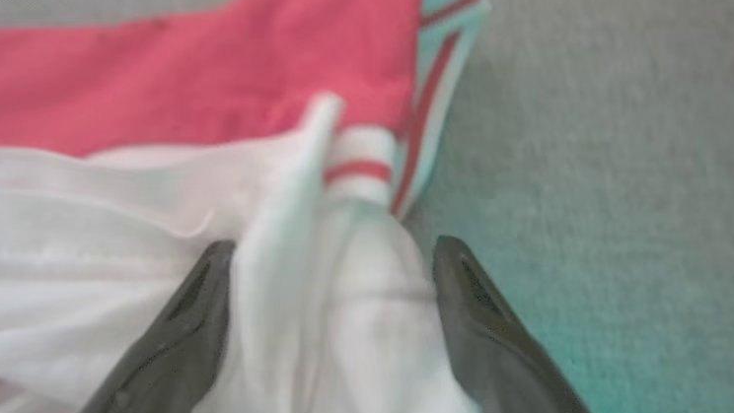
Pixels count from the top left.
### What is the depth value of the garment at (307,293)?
approximately 93 millimeters

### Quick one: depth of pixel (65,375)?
approximately 89 millimeters

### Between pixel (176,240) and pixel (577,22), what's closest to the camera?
pixel (176,240)

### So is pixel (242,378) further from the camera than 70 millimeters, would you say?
yes

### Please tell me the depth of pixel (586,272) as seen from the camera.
approximately 113 millimeters

